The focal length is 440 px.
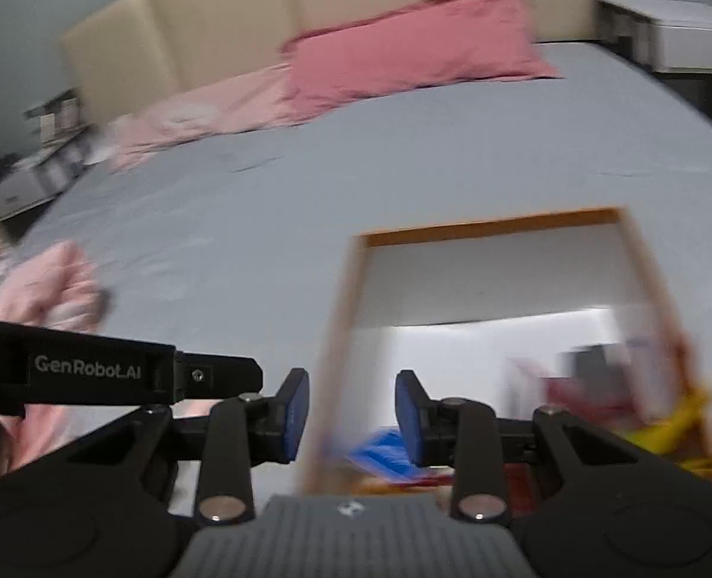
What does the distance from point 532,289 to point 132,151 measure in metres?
1.264

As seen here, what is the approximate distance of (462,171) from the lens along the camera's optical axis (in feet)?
2.080

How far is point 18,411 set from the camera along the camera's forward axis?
0.098 metres

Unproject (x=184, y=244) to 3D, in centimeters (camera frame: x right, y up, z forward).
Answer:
(-28.9, 7.3, 70.3)

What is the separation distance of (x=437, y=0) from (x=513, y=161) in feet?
2.500

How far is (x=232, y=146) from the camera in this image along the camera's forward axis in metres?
1.026

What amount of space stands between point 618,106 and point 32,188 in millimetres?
1862

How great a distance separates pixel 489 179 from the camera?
59.8 centimetres

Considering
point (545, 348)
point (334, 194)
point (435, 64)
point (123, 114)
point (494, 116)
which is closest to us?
point (545, 348)

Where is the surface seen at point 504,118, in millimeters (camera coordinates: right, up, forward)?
(277, 315, 742)

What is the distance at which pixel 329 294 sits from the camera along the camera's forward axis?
1.668 feet

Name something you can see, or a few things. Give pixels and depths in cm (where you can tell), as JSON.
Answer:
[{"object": "blue card", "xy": [379, 447]}, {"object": "box", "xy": [490, 226], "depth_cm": 32.4}]

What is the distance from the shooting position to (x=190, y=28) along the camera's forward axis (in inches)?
47.55

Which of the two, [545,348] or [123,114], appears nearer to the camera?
[545,348]

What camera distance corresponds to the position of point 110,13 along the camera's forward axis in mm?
1175

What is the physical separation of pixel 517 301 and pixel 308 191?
438mm

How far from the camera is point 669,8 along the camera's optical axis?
0.832 meters

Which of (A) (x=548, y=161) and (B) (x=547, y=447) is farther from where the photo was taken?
(A) (x=548, y=161)
